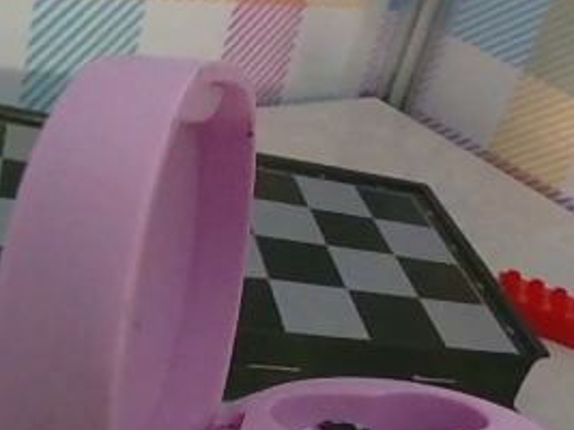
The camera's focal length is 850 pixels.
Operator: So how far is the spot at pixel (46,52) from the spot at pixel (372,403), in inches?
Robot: 20.5
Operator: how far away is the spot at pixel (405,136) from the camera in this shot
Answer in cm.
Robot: 76.1
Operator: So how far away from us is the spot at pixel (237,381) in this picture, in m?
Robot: 0.365
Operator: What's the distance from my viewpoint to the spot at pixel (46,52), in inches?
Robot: 22.6
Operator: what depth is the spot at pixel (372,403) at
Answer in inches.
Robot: 3.8
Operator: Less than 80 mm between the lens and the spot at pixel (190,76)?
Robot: Yes
